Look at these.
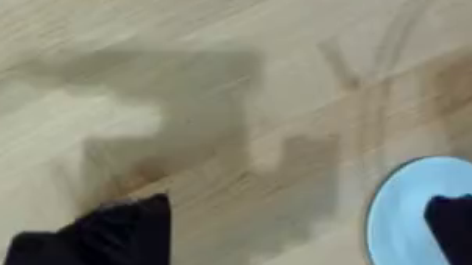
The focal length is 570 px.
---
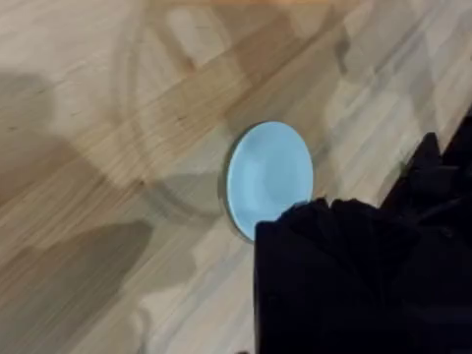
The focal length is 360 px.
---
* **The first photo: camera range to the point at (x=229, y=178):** 0.434 m
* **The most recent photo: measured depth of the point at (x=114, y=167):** 0.247 m
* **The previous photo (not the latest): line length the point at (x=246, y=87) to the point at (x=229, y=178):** 0.070 m
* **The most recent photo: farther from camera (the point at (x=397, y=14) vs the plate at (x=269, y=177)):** the point at (x=397, y=14)
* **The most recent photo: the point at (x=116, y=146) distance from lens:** 0.247 m
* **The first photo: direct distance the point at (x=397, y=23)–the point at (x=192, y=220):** 0.217 m
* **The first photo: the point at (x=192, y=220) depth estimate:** 0.429 m
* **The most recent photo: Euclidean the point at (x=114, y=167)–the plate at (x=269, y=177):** 0.147 m
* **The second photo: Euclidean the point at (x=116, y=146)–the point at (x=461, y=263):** 0.209 m
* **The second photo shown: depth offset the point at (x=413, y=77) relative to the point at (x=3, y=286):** 0.321 m
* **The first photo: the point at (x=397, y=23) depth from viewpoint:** 0.459 m
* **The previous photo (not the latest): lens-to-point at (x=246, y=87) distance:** 0.437 m
